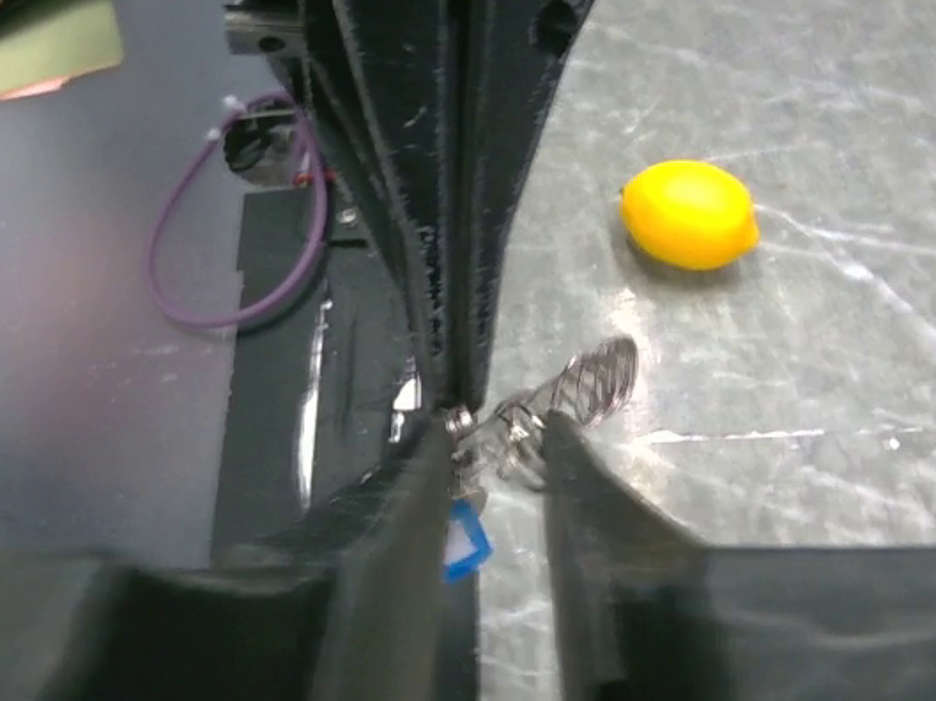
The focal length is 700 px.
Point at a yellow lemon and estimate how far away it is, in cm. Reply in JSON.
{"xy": [685, 209], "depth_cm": 43.0}
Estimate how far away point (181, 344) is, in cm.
45.4
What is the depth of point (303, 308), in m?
0.462
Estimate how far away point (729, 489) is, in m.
0.412
